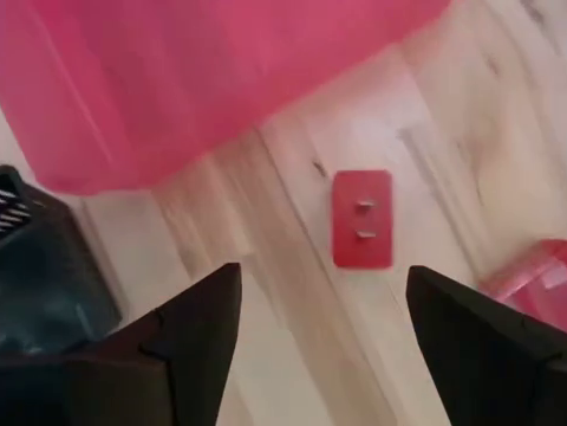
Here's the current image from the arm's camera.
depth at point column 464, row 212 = 9.1 inches
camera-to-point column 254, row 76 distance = 9.8 inches
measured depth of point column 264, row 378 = 9.3 inches
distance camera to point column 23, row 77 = 10.4 inches
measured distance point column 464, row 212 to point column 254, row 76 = 6.1 inches
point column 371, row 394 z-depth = 9.1 inches
